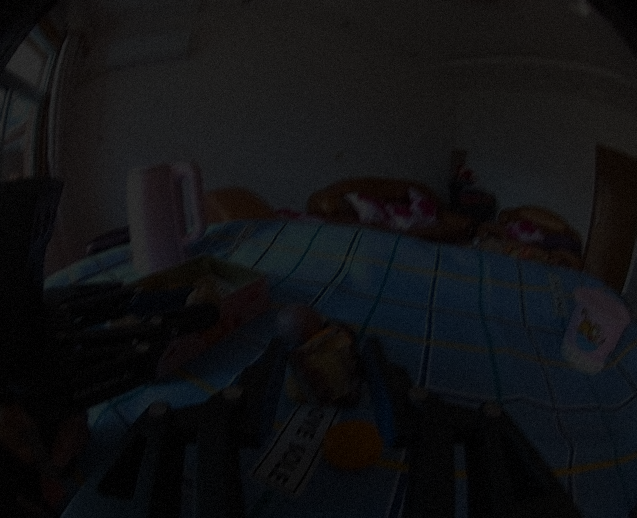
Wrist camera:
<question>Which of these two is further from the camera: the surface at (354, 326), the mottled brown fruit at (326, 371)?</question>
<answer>the surface at (354, 326)</answer>
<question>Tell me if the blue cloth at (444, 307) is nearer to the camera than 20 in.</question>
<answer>yep</answer>
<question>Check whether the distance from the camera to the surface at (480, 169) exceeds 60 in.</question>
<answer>yep</answer>
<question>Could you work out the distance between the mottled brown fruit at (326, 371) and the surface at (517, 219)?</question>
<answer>approx. 149.4 in</answer>
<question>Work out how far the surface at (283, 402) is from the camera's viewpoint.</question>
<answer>approx. 7.2 in</answer>
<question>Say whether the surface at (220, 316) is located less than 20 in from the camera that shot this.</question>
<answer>yep</answer>
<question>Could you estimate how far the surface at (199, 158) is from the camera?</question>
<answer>approx. 79.5 in</answer>
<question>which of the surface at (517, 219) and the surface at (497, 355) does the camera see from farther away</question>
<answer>the surface at (517, 219)</answer>
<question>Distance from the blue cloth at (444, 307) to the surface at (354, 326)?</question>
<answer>approx. 5.6 in</answer>
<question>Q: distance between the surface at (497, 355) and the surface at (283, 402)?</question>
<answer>approx. 9.0 in</answer>
